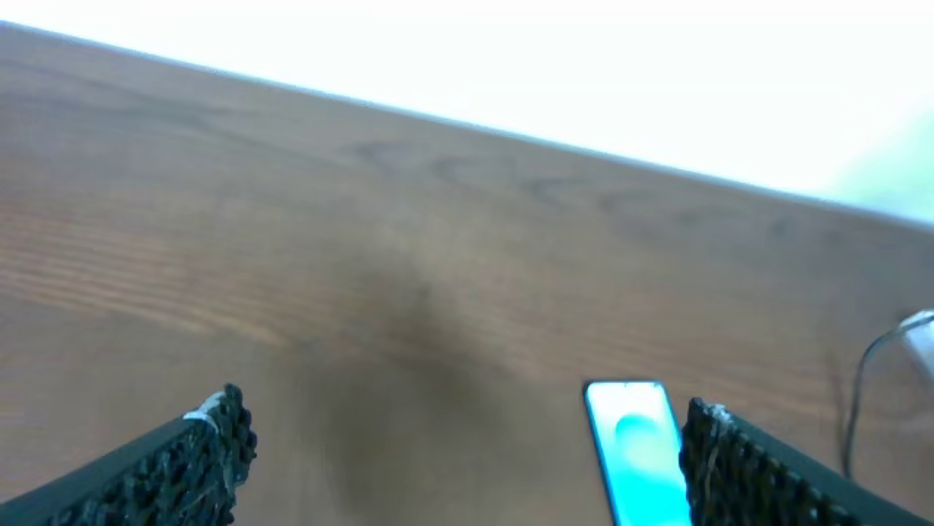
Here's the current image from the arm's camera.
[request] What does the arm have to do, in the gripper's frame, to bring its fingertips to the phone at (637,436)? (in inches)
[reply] Right by 5.3 inches, then down by 8.7 inches, then forward by 8.3 inches.
